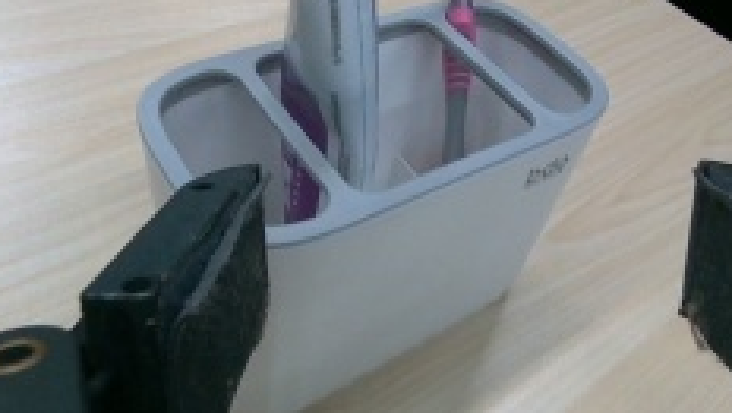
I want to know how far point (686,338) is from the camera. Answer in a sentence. It's about 30.8 centimetres away.
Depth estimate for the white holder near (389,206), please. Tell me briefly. About 18.5 centimetres from the camera.
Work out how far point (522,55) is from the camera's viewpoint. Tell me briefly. Approximately 26.1 centimetres.
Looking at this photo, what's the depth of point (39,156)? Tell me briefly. Maybe 33.2 centimetres.
